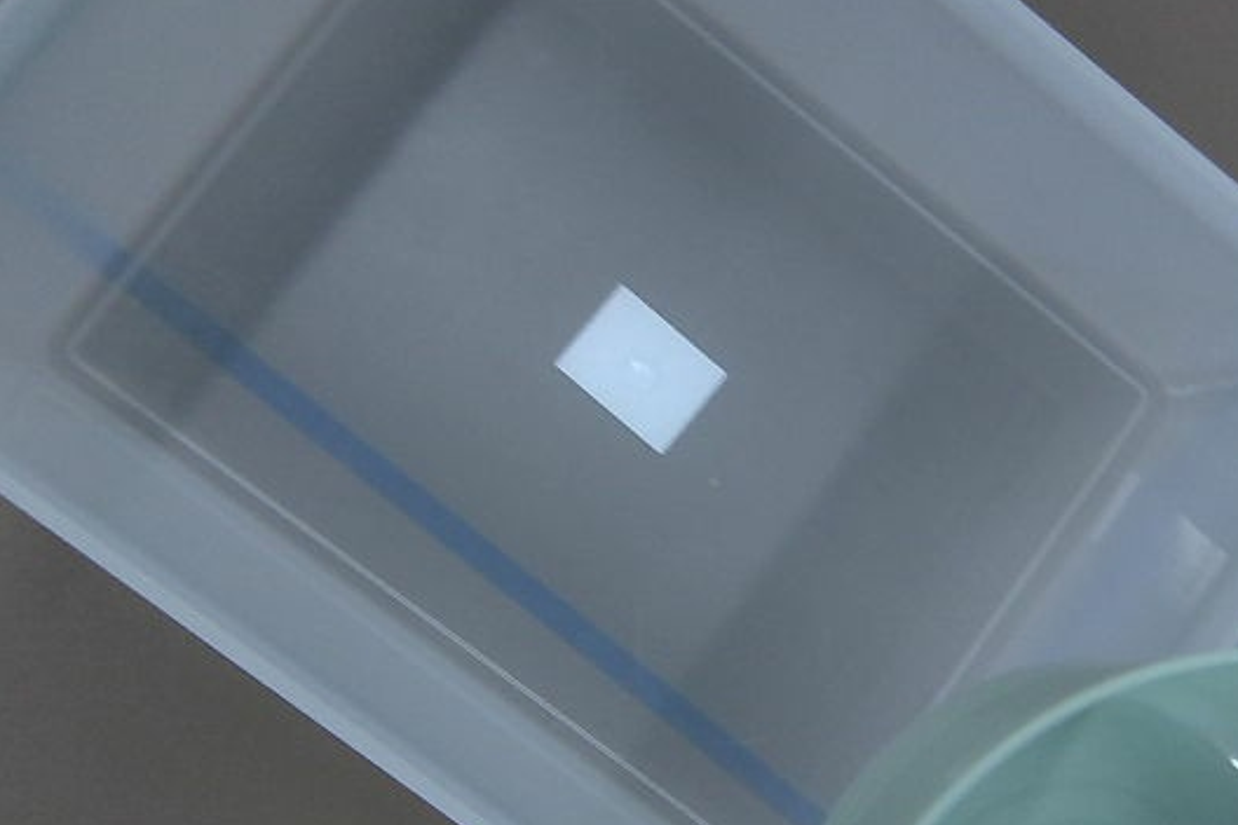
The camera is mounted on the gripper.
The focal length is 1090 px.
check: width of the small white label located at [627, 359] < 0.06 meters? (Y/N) Y
